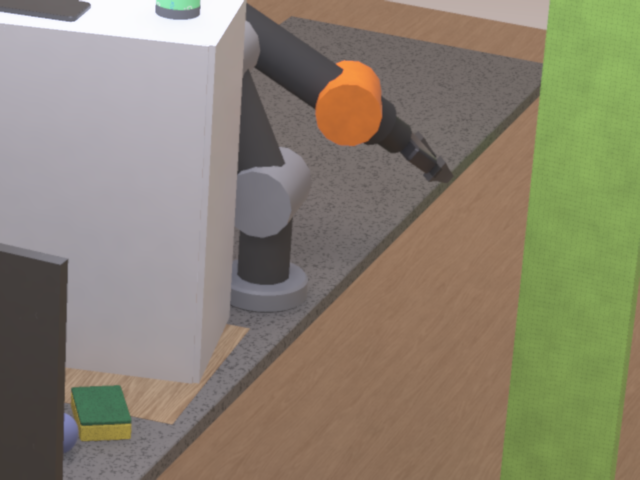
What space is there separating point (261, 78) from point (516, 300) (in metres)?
1.517

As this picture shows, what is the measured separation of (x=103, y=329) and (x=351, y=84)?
57.9 centimetres

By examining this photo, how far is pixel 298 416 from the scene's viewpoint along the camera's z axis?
5.448 metres

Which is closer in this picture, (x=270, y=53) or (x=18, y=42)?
(x=18, y=42)

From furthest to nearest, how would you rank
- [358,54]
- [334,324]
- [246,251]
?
[334,324], [358,54], [246,251]

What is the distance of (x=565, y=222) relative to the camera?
4670 millimetres

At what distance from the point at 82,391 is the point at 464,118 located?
138.7 centimetres

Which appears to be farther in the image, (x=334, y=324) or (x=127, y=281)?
(x=334, y=324)

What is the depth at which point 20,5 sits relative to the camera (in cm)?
344.0

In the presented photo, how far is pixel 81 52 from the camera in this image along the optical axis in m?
3.392

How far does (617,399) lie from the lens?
4758mm

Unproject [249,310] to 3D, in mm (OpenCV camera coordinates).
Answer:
(-107, 107, 3792)

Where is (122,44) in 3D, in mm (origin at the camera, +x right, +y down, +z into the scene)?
(-266, -264, 3378)

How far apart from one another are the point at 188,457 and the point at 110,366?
1.698m

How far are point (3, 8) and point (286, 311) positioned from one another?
0.684m

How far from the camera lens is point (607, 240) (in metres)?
4.650

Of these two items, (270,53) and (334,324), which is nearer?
(270,53)

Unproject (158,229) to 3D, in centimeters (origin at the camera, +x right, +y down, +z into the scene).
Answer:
(-22.4, -1.5, 347.5)

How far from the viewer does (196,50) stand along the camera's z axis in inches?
132.46

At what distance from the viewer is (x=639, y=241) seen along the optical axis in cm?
462.9

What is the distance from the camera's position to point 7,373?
2987 mm

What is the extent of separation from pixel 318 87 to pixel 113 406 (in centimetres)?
69.9

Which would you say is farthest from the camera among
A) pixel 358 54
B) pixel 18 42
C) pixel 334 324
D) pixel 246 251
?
pixel 334 324
